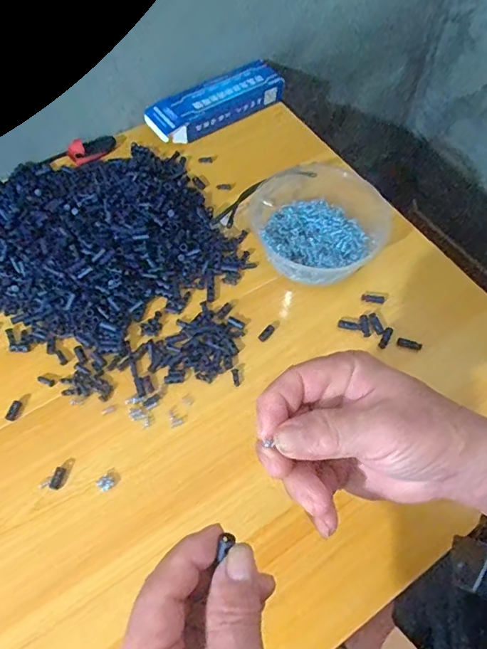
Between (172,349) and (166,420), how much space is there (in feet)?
0.230

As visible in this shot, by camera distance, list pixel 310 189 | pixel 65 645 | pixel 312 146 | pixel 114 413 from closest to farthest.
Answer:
pixel 65 645
pixel 114 413
pixel 310 189
pixel 312 146

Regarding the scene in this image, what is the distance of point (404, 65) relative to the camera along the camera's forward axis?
0.832 meters

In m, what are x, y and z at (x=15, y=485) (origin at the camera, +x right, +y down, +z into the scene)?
(-0.196, 0.139, 0.413)

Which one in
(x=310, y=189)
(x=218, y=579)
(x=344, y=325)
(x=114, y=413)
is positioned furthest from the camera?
(x=310, y=189)

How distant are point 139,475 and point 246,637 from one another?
0.770 feet

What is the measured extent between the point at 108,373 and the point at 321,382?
25.2 cm

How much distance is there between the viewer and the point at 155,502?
0.415m

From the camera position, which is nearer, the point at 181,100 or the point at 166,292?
the point at 166,292

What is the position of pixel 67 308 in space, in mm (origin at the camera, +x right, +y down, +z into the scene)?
(-173, -16, 475)

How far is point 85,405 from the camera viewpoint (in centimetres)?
44.1

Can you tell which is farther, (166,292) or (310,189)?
(310,189)

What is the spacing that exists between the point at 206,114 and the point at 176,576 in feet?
1.757

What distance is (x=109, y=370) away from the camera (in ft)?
1.499

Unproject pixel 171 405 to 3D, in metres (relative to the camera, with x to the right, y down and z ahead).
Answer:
(-0.066, 0.075, 0.444)

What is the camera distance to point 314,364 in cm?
27.3

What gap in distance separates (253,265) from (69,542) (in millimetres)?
315

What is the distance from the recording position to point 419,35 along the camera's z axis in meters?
0.784

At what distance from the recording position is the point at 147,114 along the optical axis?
602 millimetres

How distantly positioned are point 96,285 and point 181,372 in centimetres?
12.4

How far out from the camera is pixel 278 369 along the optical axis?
466mm

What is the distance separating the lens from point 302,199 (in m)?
0.552

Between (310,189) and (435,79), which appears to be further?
(435,79)
